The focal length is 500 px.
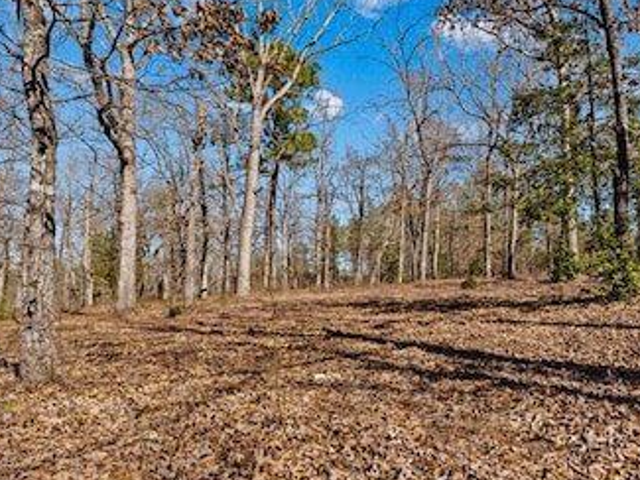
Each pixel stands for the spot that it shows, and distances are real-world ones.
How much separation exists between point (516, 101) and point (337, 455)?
1159 centimetres

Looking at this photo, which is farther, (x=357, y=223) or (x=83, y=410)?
(x=357, y=223)

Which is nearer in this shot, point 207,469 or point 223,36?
point 207,469

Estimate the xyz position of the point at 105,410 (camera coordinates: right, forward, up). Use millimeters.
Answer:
(-1956, 5195, -1615)

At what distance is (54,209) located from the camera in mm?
6106

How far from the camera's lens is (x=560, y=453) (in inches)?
140

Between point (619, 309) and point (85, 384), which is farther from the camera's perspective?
point (619, 309)

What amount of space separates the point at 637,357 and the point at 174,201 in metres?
24.3

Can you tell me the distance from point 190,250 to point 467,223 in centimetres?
2317

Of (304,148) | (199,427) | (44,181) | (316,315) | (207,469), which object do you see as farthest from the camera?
(304,148)

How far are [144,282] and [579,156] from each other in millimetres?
32544

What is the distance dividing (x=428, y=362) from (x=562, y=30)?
29.6ft

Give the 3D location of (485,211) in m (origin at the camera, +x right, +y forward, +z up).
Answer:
(4.41, 12.65, 0.76)

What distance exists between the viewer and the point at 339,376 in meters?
5.87

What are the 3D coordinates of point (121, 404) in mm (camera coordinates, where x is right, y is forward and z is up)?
(-1872, 5346, -1613)

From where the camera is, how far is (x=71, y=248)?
114 ft

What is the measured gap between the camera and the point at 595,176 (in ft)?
31.2

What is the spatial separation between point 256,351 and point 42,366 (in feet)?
8.37

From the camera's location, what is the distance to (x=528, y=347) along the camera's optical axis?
637 centimetres

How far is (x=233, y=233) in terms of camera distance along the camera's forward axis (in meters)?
37.5

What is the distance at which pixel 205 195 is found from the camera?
84.9 ft

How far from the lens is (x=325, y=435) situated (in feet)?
14.0

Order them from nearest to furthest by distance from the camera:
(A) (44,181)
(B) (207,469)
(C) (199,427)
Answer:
(B) (207,469) < (C) (199,427) < (A) (44,181)
